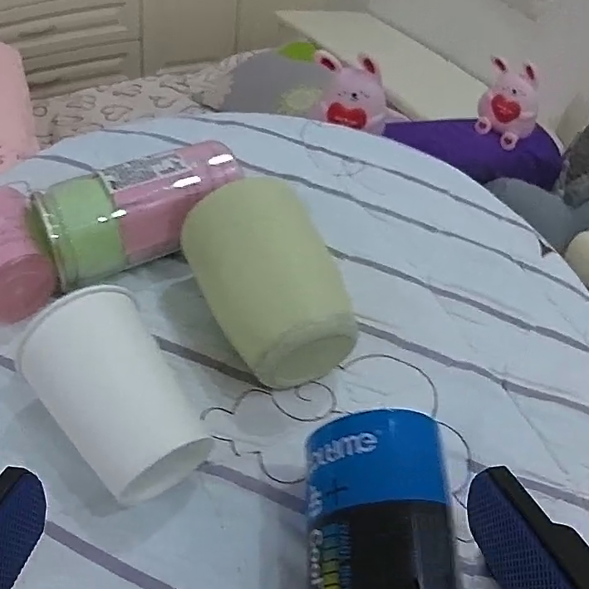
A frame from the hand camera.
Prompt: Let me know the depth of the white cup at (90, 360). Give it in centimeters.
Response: 21.9 cm, roughly.

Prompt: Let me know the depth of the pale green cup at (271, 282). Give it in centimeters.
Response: 25.9 cm, roughly.

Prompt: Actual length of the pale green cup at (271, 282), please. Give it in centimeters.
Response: Somewhere around 11.8 cm.

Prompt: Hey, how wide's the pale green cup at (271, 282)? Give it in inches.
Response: About 2.8 in.

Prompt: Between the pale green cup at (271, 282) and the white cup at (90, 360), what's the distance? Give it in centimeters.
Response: Estimated: 9.8 cm.

